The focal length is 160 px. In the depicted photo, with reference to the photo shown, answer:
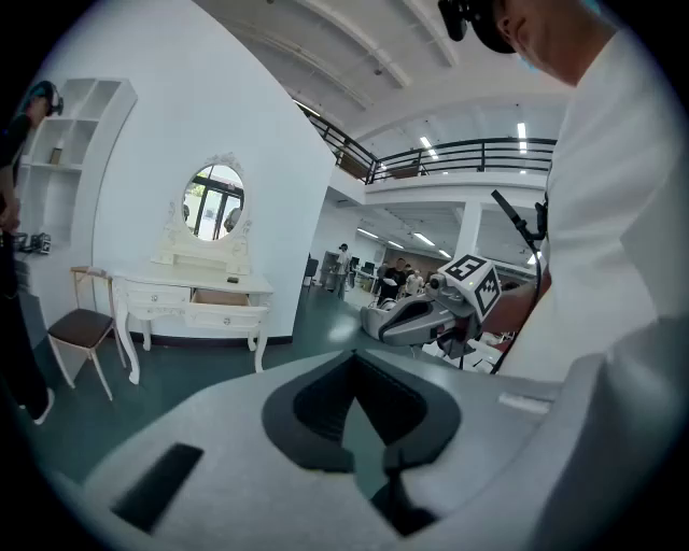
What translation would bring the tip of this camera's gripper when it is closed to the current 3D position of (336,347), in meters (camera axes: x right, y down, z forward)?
(-0.143, 0.807, 1.731)

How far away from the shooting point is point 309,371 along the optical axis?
0.258 ft

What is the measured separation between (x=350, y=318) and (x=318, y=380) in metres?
2.846

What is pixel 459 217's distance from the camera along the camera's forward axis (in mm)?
2730

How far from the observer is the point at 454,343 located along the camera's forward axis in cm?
21.9

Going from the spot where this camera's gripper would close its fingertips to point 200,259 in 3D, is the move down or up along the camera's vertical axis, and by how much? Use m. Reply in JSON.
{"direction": "up", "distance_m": 0.161}

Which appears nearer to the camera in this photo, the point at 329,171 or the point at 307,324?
the point at 329,171

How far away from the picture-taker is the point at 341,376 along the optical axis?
0.090 meters

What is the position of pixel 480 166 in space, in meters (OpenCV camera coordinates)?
(2.026, -1.667, 1.776)

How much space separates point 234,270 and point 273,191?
670mm

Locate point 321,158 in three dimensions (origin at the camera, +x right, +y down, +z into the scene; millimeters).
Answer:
(-238, -1054, 1271)

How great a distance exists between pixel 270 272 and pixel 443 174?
285.2 centimetres

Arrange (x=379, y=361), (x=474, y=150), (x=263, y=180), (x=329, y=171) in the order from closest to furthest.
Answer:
(x=379, y=361)
(x=263, y=180)
(x=329, y=171)
(x=474, y=150)

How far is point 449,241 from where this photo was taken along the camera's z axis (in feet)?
14.257

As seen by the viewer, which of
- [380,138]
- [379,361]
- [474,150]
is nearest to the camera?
[379,361]

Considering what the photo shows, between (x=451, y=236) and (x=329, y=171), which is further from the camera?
(x=451, y=236)

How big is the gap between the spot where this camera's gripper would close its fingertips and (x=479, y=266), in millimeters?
209

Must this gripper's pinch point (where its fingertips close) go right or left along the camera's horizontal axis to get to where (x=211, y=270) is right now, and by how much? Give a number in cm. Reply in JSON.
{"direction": "left", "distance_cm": 87.1}

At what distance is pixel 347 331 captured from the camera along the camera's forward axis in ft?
7.491

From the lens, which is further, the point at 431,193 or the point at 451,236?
the point at 451,236

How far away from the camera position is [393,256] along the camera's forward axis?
5.288 metres

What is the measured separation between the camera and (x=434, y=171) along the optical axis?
2642mm

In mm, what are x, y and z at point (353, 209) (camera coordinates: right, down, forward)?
(170, -1893, 4449)

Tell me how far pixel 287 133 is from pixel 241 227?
832 millimetres

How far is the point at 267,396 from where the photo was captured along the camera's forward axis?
0.180 ft

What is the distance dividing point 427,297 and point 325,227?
13.537 feet

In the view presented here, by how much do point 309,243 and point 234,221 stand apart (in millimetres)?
668
